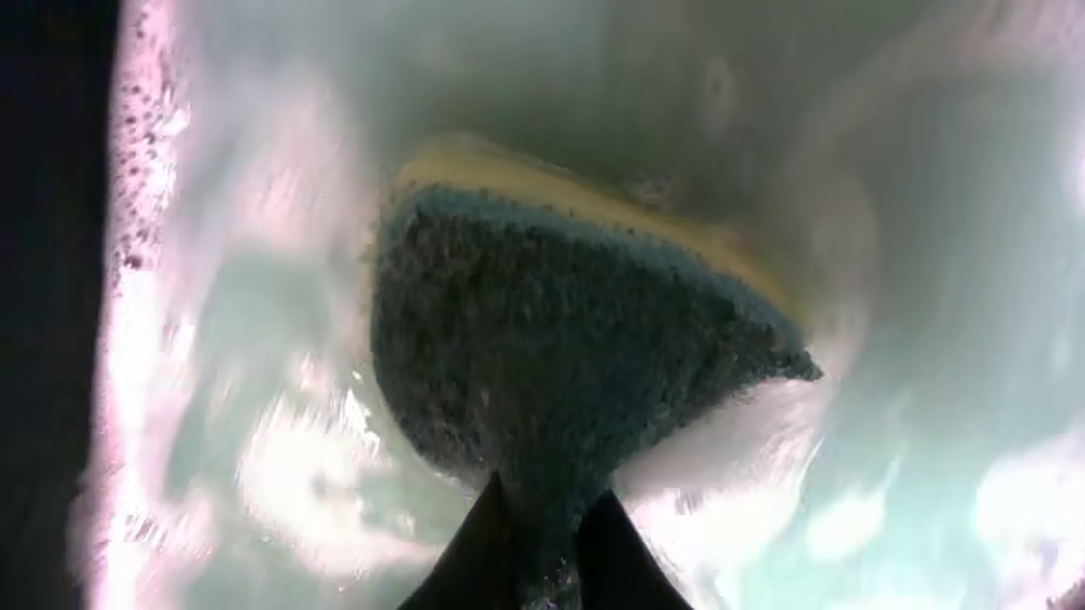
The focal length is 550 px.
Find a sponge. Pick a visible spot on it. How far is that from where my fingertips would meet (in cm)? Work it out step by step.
Where the fingertips would meet: at (541, 500), depth: about 9.5 cm
Sponge: at (578, 321), depth: about 7.3 cm
Ahead = object depth - fingertip depth = 7.3 - 9.5 = -2.2 cm
Right of the fingertips: about 0.5 cm
Down from the fingertips: about -3.2 cm
Distance = sqrt(ahead^2 + right^2 + down^2) = sqrt((-2.2)^2 + 0.5^2 + (-3.2)^2) = 3.9 cm
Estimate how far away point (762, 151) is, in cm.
7.7
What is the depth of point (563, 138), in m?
0.078
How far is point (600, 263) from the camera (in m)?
0.073
